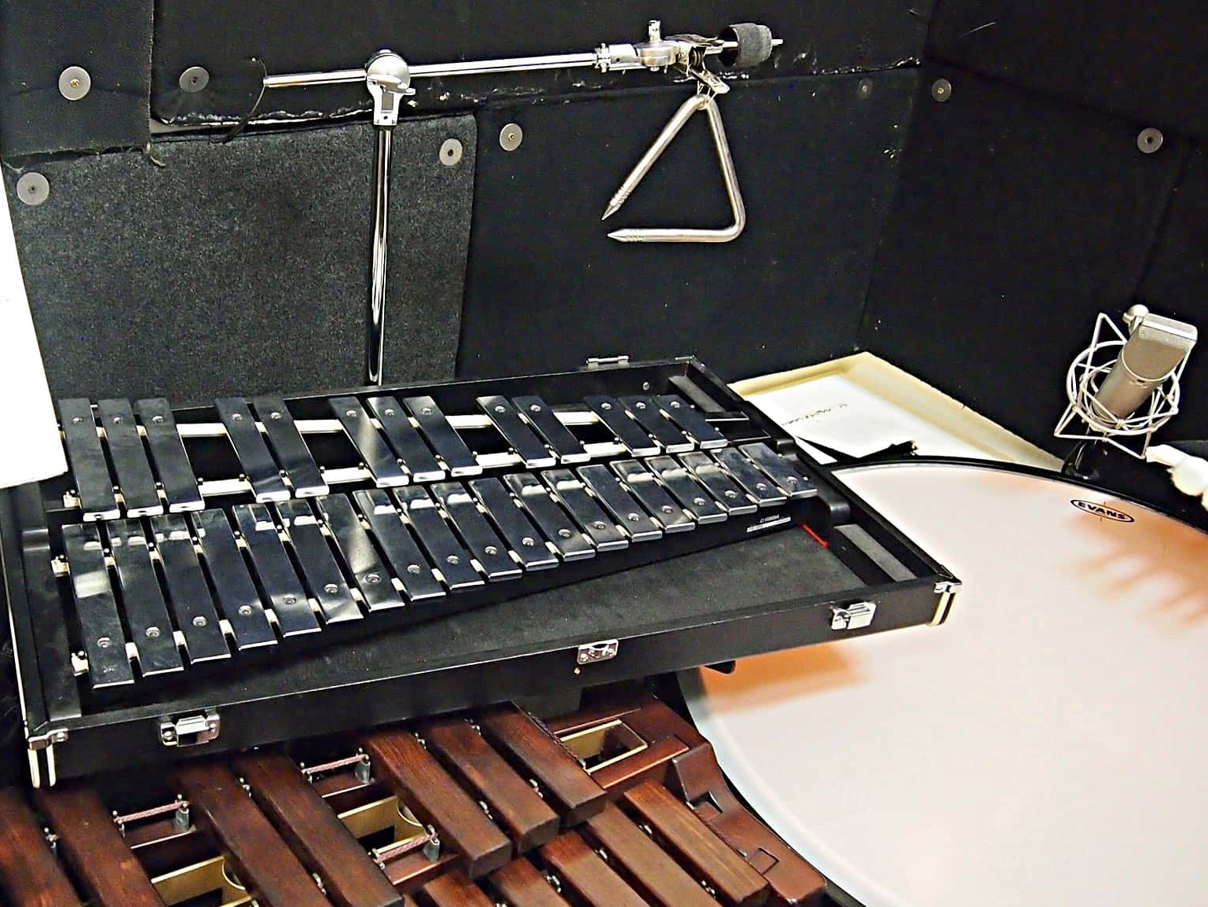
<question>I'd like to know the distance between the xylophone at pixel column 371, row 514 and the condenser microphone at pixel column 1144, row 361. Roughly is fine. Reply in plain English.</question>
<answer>Best guess: 0.9 meters.</answer>
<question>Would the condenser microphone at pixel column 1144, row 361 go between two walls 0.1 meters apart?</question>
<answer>yes</answer>
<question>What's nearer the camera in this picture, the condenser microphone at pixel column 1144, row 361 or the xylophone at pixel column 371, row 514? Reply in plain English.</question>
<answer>The xylophone, it seems.</answer>
